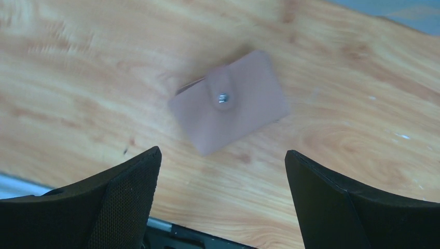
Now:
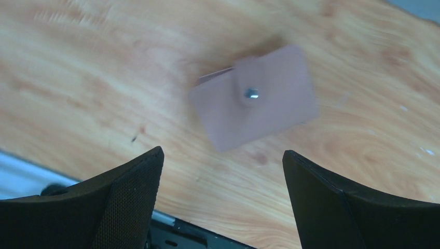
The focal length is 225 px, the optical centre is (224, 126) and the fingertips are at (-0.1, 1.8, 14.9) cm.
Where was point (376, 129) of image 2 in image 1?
[350, 120]
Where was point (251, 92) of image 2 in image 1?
[224, 97]
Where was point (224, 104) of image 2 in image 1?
[201, 110]
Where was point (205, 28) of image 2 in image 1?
[179, 45]
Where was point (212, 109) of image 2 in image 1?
[192, 116]
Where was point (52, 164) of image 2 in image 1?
[52, 182]
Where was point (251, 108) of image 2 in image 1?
[226, 112]
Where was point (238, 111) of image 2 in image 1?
[215, 116]
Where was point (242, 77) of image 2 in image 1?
[214, 84]
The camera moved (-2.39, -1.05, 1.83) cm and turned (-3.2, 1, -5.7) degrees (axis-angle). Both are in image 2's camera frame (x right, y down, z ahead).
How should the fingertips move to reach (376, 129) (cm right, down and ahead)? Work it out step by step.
Same point in image 1: (350, 120)
Lens distortion: small
Without the rotation = (350, 120) rotated by (3.2, -1, 5.7) degrees = (346, 120)
Shift in x = 346 − 376 = -30 px
Pixels from centre = 346 − 224 = 122 px
Depth = (focal length × move right − pixels from centre × move ahead) / shift = (225 × (-2.39) − 122 × 1.83) / (-30) = (-537.75 − 223.26) / (-30) = -761.01 / (-30) = 25.4 cm
Right of the camera ≈ 17.5 cm
Down from the camera ≈ 0.3 cm
Offset = (right, down, depth) − fingertips = (17.5, 0.3, 25.4) − (-0.1, 1.8, 14.9) = (17.6, -1.5, 10.5) cm
Is that point where the fingertips would close? no
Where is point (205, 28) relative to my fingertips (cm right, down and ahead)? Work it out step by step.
Same point in image 1: (179, 45)
Lens distortion: small
Without the rotation = (179, 45) rotated by (3.2, -1, 5.7) degrees = (183, 26)
Shift in x = 183 − 205 = -22 px
Pixels from centre = 183 − 224 = -41 px
Depth = (focal length × move right − pixels from centre × move ahead) / shift = (225 × (-2.39) − (-41) × 1.83) / (-22) = (-537.75 − (-75.03)) / (-22) = -462.72 / (-22) = 21.0 cm
Right of the camera = (x − centre x) × depth / focal length = (205 − 224) × 21.0 / 225 = -1.8 cm
Down from the camera = (y − centre y) × depth / focal length = (28 − 126) × 21.0 / 225 = -9.1 cm
Offset = (right, down, depth) − fingertips = (-1.8, -9.1, 21.0) − (-0.1, 1.8, 14.9) = (-1.7, -10.9, 6.1) cm
Is that point where the fingertips would close? no
